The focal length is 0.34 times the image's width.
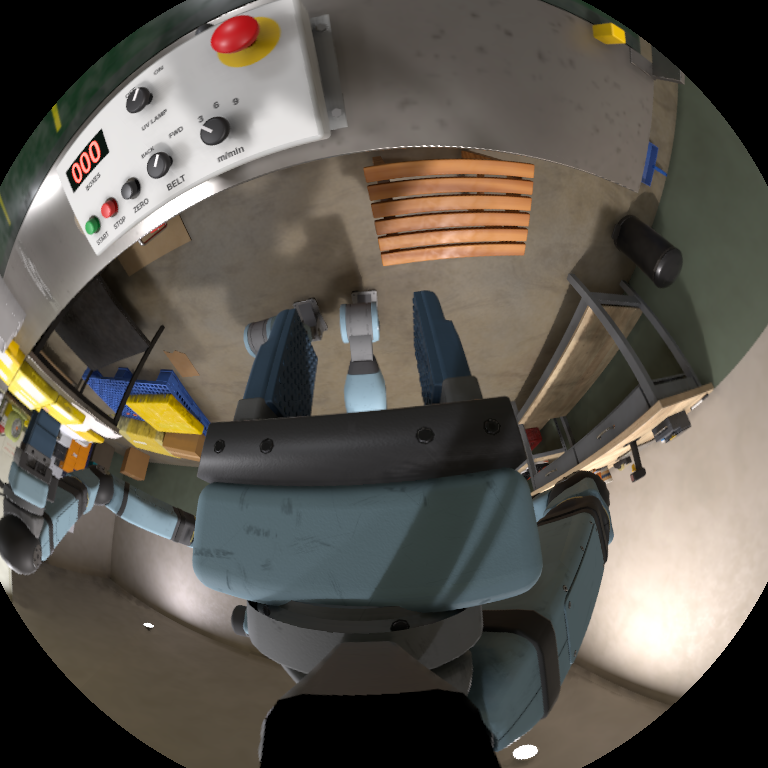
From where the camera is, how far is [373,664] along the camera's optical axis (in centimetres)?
1.5

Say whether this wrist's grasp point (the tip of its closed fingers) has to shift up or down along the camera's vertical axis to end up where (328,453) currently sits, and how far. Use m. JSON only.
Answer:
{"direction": "down", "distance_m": 0.046}

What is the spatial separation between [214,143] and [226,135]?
13 mm

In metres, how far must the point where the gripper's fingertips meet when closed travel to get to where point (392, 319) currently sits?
1.310

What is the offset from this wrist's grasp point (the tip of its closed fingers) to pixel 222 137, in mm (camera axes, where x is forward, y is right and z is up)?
(-7, -129, 187)

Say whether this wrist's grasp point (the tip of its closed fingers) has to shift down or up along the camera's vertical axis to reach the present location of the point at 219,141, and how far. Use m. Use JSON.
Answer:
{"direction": "up", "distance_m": 0.185}

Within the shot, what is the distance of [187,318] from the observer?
48.26 inches

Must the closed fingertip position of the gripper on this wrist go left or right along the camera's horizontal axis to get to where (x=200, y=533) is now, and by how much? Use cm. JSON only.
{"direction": "left", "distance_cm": 3.8}

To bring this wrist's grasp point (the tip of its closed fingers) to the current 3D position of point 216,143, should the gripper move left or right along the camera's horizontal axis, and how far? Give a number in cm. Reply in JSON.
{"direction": "left", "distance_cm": 13.6}

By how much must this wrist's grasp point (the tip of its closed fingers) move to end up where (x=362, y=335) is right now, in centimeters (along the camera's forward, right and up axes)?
(67.2, -5.5, 12.3)

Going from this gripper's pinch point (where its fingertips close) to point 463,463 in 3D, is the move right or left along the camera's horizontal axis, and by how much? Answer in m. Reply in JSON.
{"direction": "right", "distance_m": 0.031}

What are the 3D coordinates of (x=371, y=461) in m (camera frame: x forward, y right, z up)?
(0.061, -0.003, -0.019)

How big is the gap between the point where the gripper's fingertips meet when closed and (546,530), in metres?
0.208

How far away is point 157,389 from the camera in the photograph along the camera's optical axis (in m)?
1.530

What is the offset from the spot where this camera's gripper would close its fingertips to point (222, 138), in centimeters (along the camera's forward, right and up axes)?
(-0.6, -12.9, 18.7)

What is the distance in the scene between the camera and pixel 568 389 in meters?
1.648

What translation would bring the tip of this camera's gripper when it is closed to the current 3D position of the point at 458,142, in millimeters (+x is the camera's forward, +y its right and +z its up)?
(70, 97, 248)

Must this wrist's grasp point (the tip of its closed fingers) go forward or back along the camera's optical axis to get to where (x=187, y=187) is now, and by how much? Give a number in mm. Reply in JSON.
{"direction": "forward", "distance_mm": 35}
